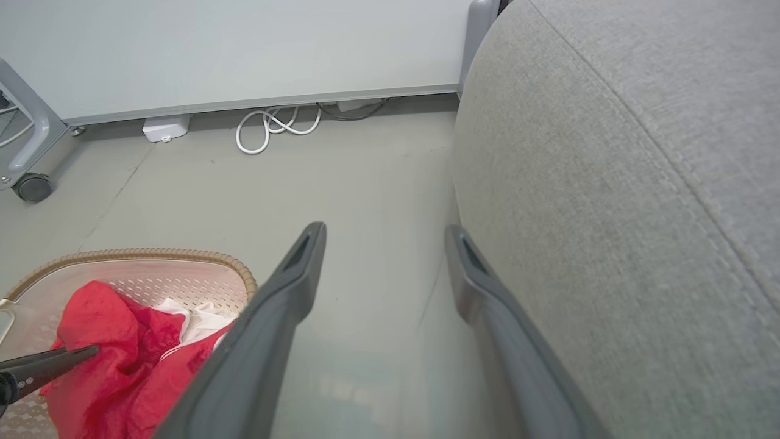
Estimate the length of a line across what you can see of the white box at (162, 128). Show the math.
Physical size ≈ 10.0 cm
Opposite edges: (143, 131), (188, 126)
Size in the image = √((188 − 143)² + (131 − 126)²) = 45 px
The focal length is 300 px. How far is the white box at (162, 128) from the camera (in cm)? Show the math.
Depth = focal length × physical size ÷ size in the image = 300 × 10.0 ÷ 45 = 66.7 cm
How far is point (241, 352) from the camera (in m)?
0.061
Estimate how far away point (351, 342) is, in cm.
40.6
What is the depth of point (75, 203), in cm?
59.2
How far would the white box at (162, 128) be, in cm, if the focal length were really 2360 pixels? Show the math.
Depth = focal length × physical size ÷ size in the image = 2360 × 10.0 ÷ 45 = 524.4 cm
